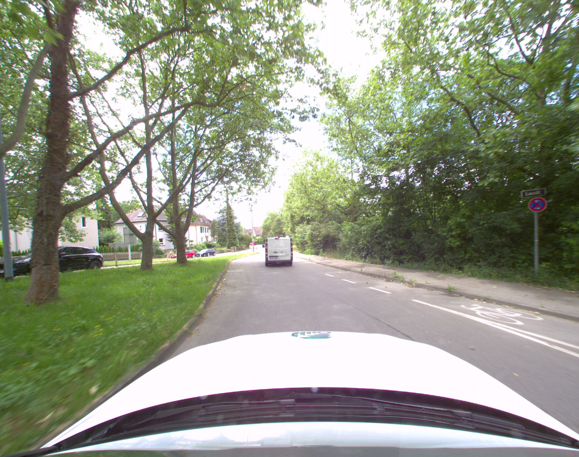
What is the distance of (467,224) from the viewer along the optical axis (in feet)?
27.7

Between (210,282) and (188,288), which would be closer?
(188,288)

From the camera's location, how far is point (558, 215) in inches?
258

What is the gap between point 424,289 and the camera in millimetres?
7172

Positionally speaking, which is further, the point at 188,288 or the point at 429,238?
the point at 429,238

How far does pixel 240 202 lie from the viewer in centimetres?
2191

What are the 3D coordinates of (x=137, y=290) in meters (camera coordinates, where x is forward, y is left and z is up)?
(7.11, 4.20, -1.71)

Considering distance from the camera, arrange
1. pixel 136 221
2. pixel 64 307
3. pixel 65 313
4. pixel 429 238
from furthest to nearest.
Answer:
pixel 136 221
pixel 429 238
pixel 64 307
pixel 65 313

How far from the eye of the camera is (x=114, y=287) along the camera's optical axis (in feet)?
26.6

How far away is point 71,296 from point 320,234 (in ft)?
68.4

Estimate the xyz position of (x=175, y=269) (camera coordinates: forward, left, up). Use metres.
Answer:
(13.68, 6.08, -2.21)

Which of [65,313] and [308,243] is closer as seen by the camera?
[65,313]

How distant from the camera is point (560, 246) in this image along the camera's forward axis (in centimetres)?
611

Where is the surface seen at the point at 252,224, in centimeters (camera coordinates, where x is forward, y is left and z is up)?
(4568, 666, 66)

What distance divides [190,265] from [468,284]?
1514 cm

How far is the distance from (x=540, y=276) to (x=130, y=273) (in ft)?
52.1

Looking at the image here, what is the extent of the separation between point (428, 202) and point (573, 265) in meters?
5.42

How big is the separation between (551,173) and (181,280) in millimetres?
12851

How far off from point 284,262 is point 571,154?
13230mm

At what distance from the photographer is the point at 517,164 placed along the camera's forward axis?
295 inches

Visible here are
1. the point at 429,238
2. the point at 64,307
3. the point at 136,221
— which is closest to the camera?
the point at 64,307

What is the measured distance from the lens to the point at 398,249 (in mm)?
12627

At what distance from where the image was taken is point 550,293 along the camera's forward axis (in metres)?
5.38
